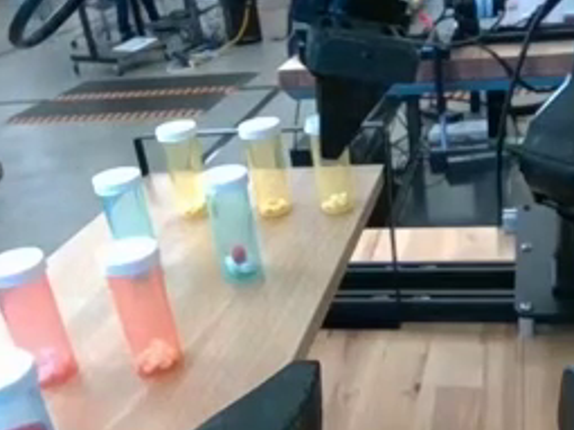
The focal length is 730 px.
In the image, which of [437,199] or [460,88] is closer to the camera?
[460,88]

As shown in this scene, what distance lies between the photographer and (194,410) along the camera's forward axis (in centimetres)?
31.3

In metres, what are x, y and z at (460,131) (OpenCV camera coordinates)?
(0.657, -0.313, 2.720)

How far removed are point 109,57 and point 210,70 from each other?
3.074 feet

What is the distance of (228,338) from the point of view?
363 millimetres

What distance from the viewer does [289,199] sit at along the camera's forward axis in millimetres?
508

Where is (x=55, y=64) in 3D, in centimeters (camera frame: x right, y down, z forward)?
(-177.1, -115.8, 607.0)

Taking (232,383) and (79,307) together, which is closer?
(232,383)

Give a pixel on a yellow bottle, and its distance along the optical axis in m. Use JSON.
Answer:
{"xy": [334, 183], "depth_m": 0.501}

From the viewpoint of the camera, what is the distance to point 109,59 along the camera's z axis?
5.80 metres

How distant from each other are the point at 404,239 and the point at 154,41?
555.0 cm

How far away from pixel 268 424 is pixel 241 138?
421 mm

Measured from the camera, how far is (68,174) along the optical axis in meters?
3.95

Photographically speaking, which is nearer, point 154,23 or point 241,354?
point 241,354

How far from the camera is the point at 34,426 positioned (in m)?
0.26

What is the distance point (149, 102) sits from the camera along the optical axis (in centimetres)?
496.0

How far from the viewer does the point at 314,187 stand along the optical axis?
1.750 feet

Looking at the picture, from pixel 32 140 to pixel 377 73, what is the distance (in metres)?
4.48
